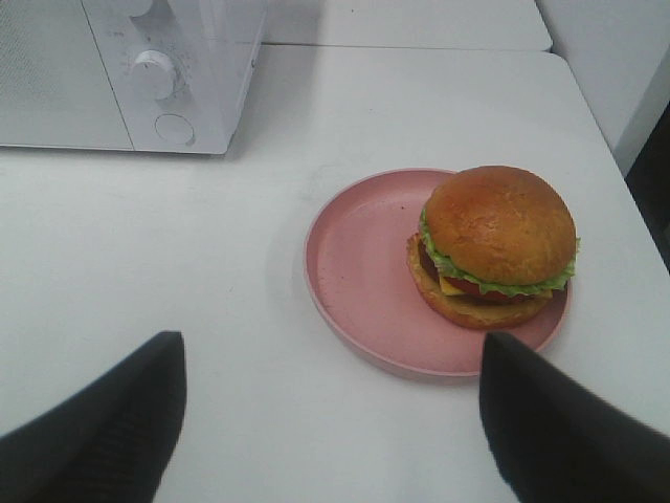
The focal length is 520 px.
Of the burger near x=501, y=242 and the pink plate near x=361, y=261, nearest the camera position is the burger.
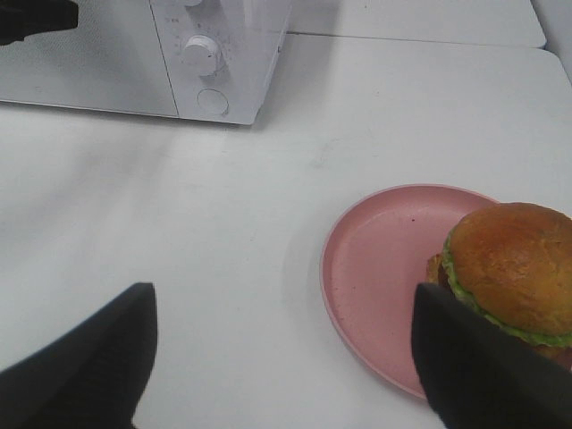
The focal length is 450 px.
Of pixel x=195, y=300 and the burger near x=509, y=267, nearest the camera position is the burger near x=509, y=267.
